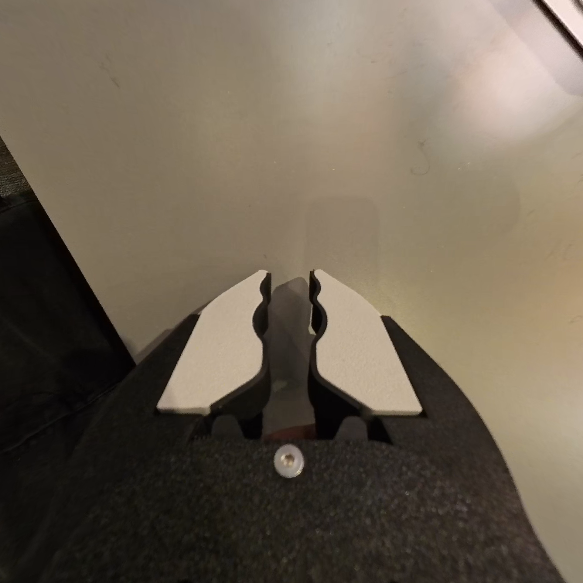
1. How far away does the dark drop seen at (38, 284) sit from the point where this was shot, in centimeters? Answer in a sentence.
The depth of the dark drop seen at (38, 284) is 24.0 centimeters.
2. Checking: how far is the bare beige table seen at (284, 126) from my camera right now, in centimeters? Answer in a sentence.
Seen from the camera, the bare beige table seen at (284, 126) lies at a depth of 17.6 centimeters.
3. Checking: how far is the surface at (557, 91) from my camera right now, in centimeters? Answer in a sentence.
The surface at (557, 91) appears at a camera distance of 24.0 centimeters.
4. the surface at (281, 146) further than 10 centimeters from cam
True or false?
True
